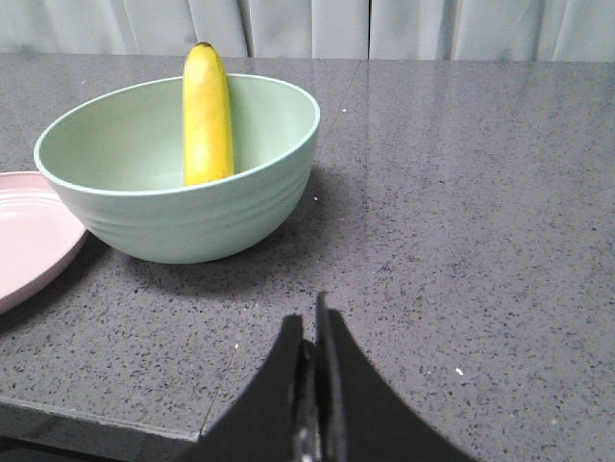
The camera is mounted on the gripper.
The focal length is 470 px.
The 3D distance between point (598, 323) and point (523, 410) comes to 9 cm.
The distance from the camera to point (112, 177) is 39 cm.
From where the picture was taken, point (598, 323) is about 29 cm away.
